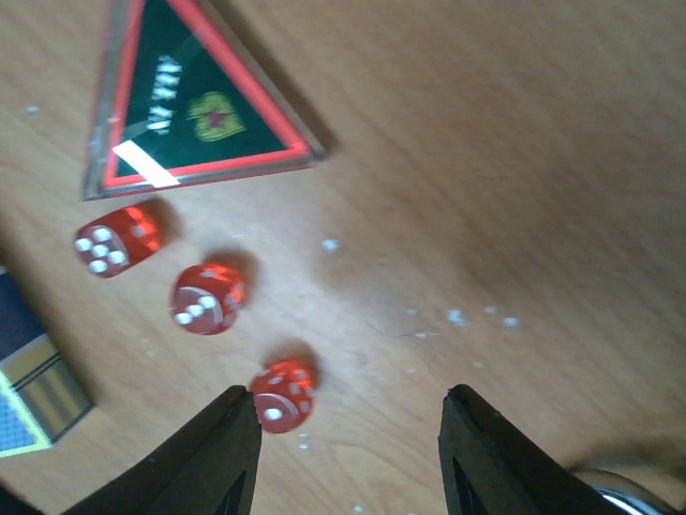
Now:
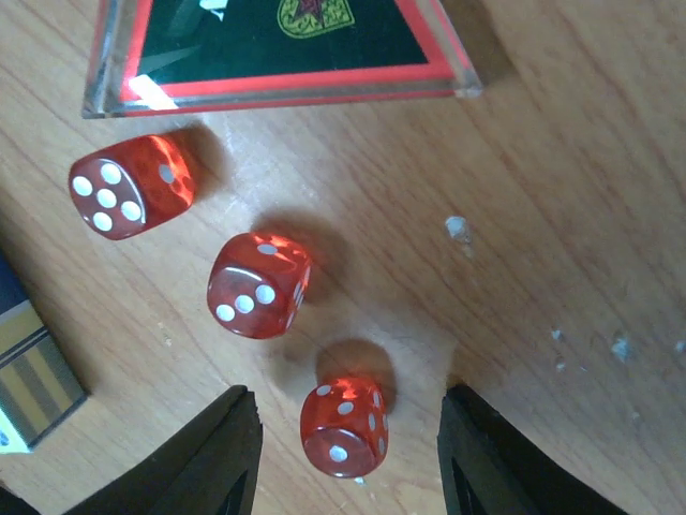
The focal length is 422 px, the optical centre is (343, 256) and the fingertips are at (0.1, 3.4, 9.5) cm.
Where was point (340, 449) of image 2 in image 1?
[274, 411]
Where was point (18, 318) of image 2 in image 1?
[38, 346]
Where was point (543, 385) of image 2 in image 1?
[413, 350]
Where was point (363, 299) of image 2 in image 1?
[281, 303]
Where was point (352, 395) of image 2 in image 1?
[283, 373]
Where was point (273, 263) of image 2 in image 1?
[212, 282]
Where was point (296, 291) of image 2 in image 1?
[229, 299]
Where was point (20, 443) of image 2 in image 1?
[45, 441]
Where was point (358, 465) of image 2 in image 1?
[289, 421]
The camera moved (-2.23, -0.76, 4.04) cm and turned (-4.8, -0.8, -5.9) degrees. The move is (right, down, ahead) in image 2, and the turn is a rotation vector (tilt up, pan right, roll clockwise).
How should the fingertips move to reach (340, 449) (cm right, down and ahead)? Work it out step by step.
Match in image 1: (274, 411)
Lens distortion: small
With the camera's turn undone = (274, 411) rotated by (4.8, 0.8, 5.9) degrees = (268, 364)
Shift in y = 364 - 449 = -85 px
Pixels from centre = 364 - 256 = 108 px
Depth = (focal length · move down - pixels from centre · move ahead) / shift = (422 · (-0.76) - 108 · 4.04) / (-85) = (-320.72 - 436.32) / (-85) = -757.04 / (-85) = 8.9 cm
Right of the camera = (x - centre x) · depth / focal length = (340 - 343) · 8.9 / 422 = -0.1 cm
Down from the camera = (y - centre y) · depth / focal length = (449 - 256) · 8.9 / 422 = 4.1 cm
Offset = (right, down, depth) - fingertips = (-0.1, 4.1, 8.9) - (0.1, 3.4, 9.5) = (-0.2, 0.7, -0.6) cm
Between the fingers? yes
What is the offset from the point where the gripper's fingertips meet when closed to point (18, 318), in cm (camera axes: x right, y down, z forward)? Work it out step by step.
Match in image 1: (38, 346)
Lens distortion: small
With the camera's turn undone = (38, 346) rotated by (4.8, 0.8, 5.9) degrees = (45, 278)
Shift in y = 278 - 318 = -40 px
Pixels from centre = 278 - 256 = 22 px
Depth = (focal length · move down - pixels from centre · move ahead) / shift = (422 · (-0.76) - 22 · 4.04) / (-40) = (-320.72 - 88.88) / (-40) = -409.6 / (-40) = 10.2 cm
Right of the camera = (x - centre x) · depth / focal length = (18 - 343) · 10.2 / 422 = -7.9 cm
Down from the camera = (y - centre y) · depth / focal length = (318 - 256) · 10.2 / 422 = 1.5 cm
Offset = (right, down, depth) - fingertips = (-7.9, 1.5, 10.2) - (0.1, 3.4, 9.5) = (-8.0, -1.9, 0.7) cm
Between the fingers? no
